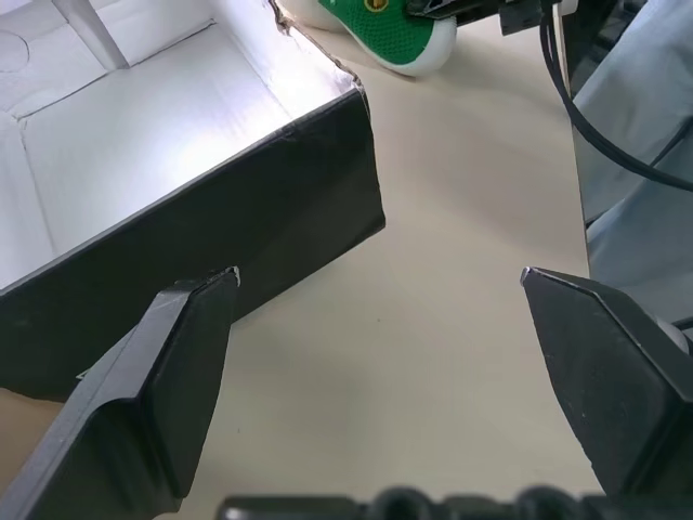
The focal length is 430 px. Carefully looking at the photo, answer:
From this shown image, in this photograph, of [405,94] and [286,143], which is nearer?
[286,143]

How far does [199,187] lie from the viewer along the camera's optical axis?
105 millimetres

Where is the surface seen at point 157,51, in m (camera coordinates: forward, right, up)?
(0.245, -0.110, 0.122)

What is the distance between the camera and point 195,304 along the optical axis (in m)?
0.076

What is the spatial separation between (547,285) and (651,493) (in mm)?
43

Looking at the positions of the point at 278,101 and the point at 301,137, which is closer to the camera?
the point at 301,137

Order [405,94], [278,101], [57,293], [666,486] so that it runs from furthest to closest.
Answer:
[405,94] → [278,101] → [57,293] → [666,486]

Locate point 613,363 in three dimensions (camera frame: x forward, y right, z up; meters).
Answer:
(0.070, 0.044, -0.017)

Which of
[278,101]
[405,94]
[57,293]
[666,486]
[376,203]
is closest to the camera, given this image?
[666,486]

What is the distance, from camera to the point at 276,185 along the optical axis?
117 mm

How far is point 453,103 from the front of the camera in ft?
0.978

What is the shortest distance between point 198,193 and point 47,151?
0.169 m

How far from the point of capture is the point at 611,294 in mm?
77

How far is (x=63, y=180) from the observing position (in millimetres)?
210

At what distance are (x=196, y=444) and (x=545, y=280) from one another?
7.9 centimetres

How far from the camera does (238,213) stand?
11.7cm

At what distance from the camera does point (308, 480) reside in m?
0.146

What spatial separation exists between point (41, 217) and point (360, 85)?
173mm

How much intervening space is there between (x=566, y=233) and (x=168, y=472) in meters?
0.248

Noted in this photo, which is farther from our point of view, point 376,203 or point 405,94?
point 405,94

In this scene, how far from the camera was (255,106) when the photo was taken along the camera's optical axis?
21.6 centimetres

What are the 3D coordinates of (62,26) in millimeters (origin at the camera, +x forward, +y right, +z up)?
(227, -153, 127)
